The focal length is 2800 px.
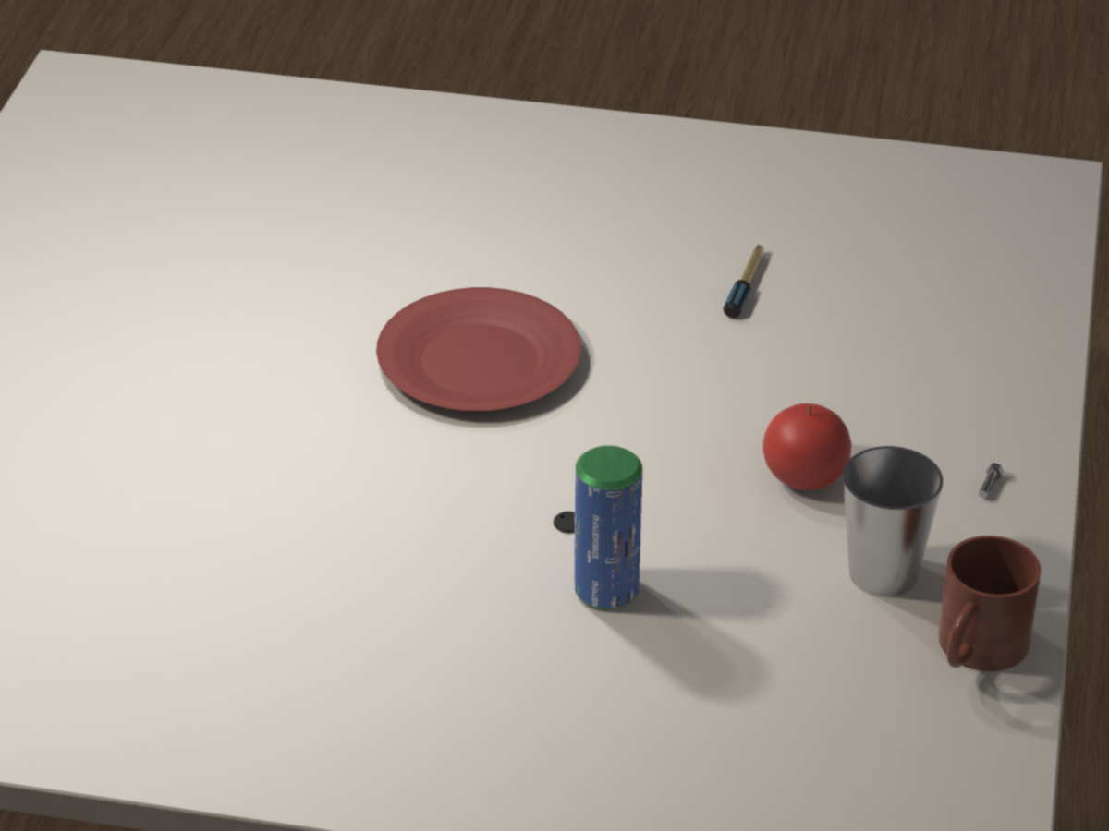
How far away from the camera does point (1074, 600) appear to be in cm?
344.1

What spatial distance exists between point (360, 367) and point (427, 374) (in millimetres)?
63

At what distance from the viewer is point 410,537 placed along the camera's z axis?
2334 mm

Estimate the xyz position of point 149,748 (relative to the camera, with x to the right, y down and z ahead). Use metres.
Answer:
(-0.309, 0.254, 2.141)

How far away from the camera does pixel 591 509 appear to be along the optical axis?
7.215 feet

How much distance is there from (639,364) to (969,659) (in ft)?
1.53

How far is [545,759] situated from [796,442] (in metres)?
0.38

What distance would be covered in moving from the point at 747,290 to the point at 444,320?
0.921 feet

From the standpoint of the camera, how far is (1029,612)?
218.7cm

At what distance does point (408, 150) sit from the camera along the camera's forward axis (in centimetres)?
279.5

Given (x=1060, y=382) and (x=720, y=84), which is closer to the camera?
(x=1060, y=382)

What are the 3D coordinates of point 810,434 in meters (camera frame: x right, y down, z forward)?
(0.214, 0.016, 2.340)

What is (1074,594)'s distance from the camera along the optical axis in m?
3.45

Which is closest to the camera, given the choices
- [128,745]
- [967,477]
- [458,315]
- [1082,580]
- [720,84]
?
[128,745]

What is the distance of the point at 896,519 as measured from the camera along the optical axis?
221.2cm

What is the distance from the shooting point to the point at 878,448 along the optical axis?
2.26 meters

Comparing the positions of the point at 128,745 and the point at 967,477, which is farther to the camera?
the point at 967,477
